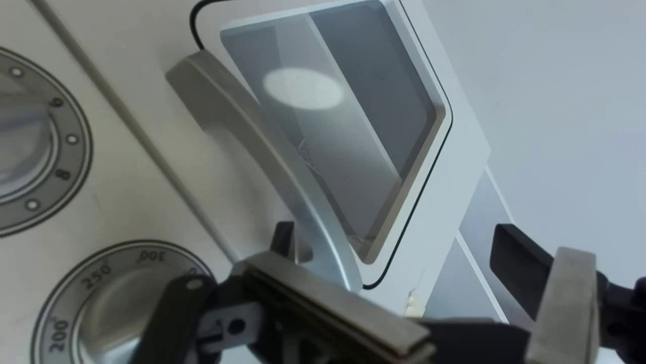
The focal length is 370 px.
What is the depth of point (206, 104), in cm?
14.4
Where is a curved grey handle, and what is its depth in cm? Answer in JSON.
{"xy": [220, 104], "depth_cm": 14.1}
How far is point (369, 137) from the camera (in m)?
0.269
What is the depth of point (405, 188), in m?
0.262
